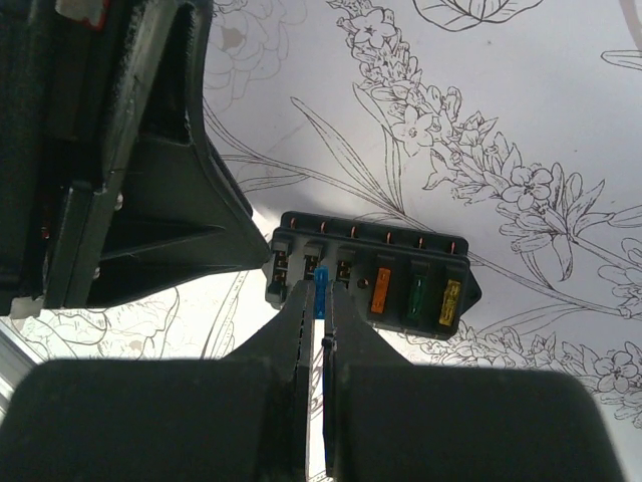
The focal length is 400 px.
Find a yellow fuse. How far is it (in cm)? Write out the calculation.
Location: (451, 295)
Endpoints: (444, 325), (455, 280)
Size in the image = sqrt((455 - 444)**2 + (325 - 280)**2) = 46 px
Physical size ~ 2.0 cm
Distance = focal length * physical size / size in the image = 400 * 2.0 / 46 = 17.4 cm
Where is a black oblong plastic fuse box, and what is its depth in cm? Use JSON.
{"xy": [411, 283], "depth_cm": 17.3}
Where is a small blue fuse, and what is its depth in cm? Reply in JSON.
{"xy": [322, 275], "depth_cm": 14.8}
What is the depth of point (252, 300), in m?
0.220
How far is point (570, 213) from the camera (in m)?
0.188
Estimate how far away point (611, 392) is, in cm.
19.4
